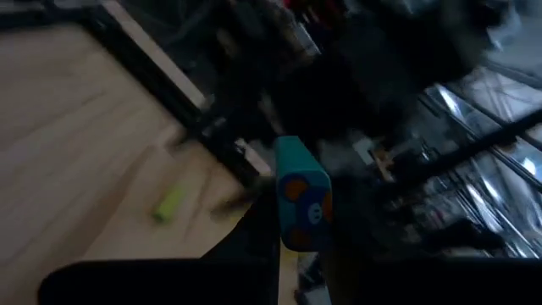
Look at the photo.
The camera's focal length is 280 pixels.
Query: How far is the spot at (174, 178) from where the picture was taken? Tell me briefly.
Result: Roughly 51.1 cm.
Query: What is the depth value of the spot at (458, 163)? Tell me briefly.
Result: Looks like 62.0 cm.
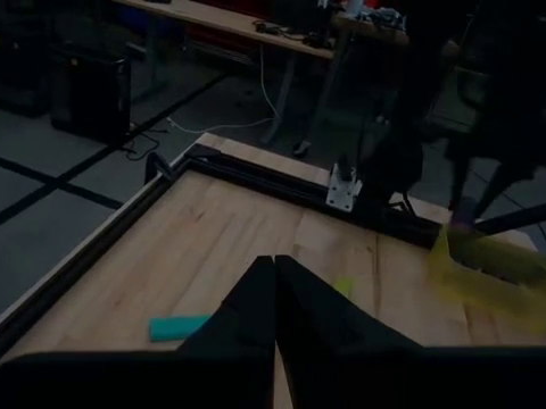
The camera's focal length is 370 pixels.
Query: How far is the spot at (189, 71) from where the picture was taken? Tell me briefly.
Result: Roughly 386.9 cm.
Query: What is the depth value of the spot at (57, 39)? Tell me briefly.
Result: Looks like 224.6 cm.
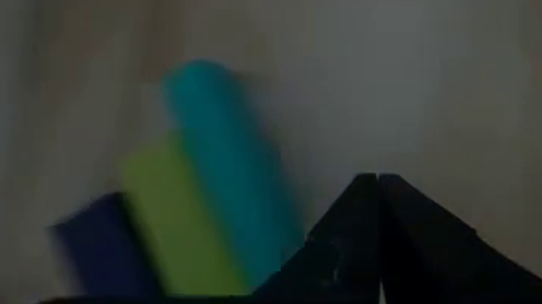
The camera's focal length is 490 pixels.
Query: How far is the spot at (447, 82) from where the picture was taken? Tell me briefly.
Result: Roughly 13.6 cm.
Query: What is the depth value of the spot at (181, 125)? Tell me briefly.
Result: Looks like 14.8 cm.
